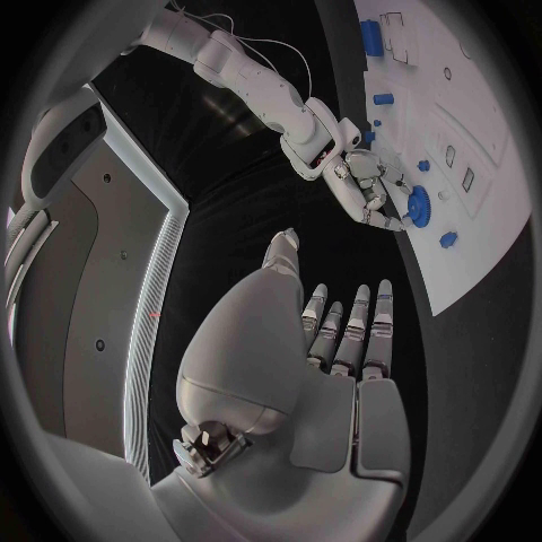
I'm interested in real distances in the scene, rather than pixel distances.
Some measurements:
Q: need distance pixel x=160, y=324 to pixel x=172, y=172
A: about 1293 millimetres
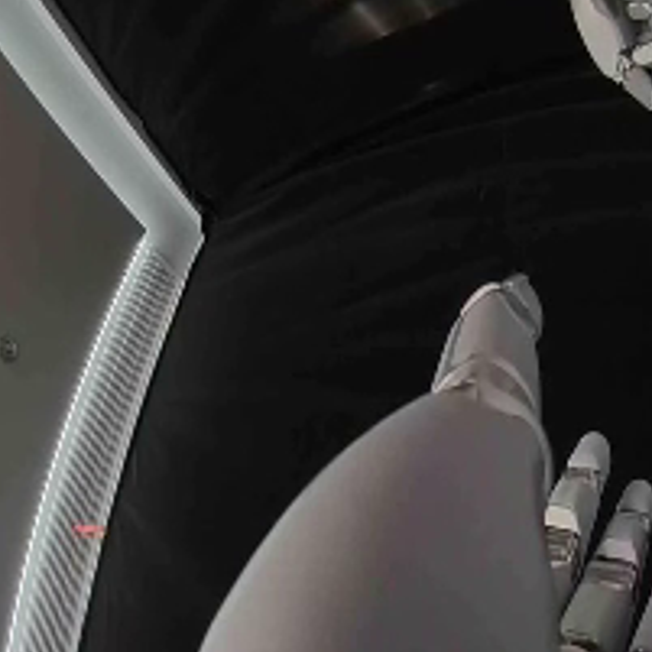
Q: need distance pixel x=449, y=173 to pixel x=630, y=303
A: about 576 millimetres
